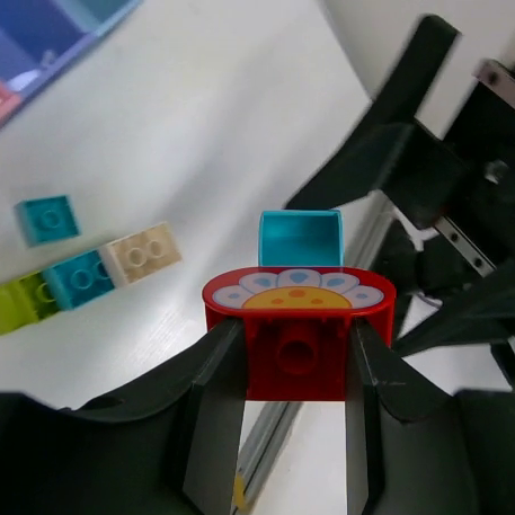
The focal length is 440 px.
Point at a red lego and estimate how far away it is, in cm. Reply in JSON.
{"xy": [298, 312], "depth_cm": 13.0}
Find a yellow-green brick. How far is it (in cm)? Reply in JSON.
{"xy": [19, 303], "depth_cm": 28.5}
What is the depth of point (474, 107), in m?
0.231
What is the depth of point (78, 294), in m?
0.290
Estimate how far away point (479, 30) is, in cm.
63.5
